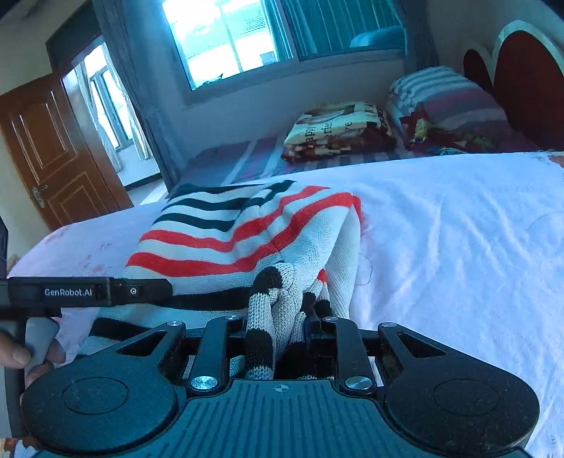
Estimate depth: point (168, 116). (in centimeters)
164.1cm
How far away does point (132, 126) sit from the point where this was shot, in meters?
3.004m
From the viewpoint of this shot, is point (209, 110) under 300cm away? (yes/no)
Yes
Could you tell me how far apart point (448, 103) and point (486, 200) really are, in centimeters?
96.6cm
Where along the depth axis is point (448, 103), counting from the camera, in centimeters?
85.1cm
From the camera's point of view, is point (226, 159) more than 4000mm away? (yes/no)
No
